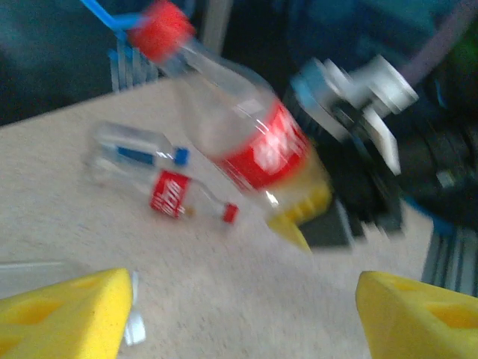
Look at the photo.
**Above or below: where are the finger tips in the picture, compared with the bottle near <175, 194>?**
Below.

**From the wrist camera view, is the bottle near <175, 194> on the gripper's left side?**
Yes.

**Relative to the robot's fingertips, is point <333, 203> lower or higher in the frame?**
Higher.

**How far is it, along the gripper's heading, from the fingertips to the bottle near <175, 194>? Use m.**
0.291

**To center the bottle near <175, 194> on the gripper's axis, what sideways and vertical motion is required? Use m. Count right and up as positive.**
[-0.098, -0.136]

